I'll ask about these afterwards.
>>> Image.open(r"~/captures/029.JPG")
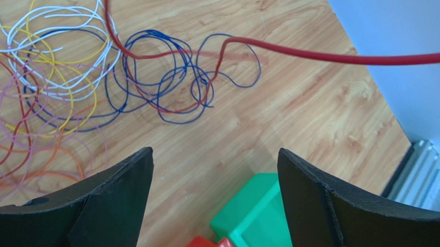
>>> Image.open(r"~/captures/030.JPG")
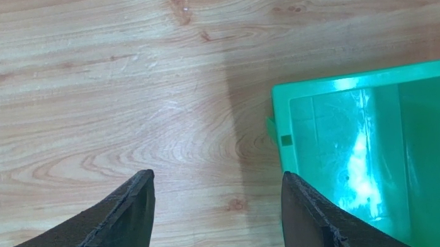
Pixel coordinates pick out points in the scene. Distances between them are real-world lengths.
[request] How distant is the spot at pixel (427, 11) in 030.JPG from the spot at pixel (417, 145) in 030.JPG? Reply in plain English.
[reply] Straight-line distance, the spot at pixel (417, 145) in 030.JPG to the spot at pixel (427, 11) in 030.JPG: 108 mm.
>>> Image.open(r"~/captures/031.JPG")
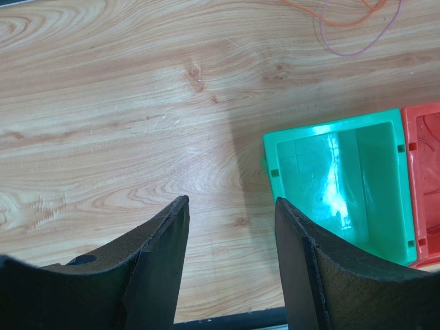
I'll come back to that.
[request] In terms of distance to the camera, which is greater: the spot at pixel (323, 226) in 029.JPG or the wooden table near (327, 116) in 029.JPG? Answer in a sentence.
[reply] Checking the spot at pixel (323, 226) in 029.JPG against the wooden table near (327, 116) in 029.JPG, the farther from the camera turns out to be the wooden table near (327, 116) in 029.JPG.
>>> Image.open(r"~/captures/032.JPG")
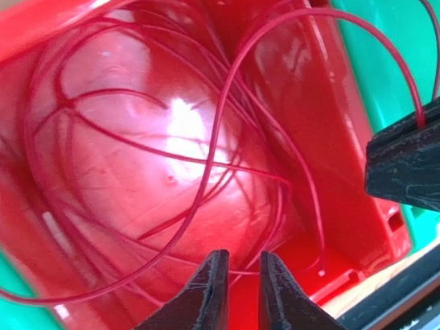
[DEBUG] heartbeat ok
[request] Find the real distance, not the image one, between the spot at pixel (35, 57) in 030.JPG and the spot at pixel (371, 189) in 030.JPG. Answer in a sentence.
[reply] The real-world distance between the spot at pixel (35, 57) in 030.JPG and the spot at pixel (371, 189) in 030.JPG is approximately 298 mm.
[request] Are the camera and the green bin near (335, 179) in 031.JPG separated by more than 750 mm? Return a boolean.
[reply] false
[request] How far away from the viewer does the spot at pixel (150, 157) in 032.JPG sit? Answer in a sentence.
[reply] Seen from the camera, the spot at pixel (150, 157) in 032.JPG lies at a depth of 234 mm.
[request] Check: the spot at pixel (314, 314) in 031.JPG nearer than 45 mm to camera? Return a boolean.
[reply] false
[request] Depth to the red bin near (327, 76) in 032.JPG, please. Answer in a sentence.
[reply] The camera's distance to the red bin near (327, 76) in 032.JPG comes out to 175 mm.
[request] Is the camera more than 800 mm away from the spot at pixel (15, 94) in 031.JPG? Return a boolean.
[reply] false
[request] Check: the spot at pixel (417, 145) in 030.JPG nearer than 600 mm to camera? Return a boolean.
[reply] true
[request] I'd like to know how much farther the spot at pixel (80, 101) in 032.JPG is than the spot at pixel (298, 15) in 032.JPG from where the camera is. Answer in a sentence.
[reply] Along the optical axis, the spot at pixel (80, 101) in 032.JPG is offset behind the spot at pixel (298, 15) in 032.JPG by 56 mm.
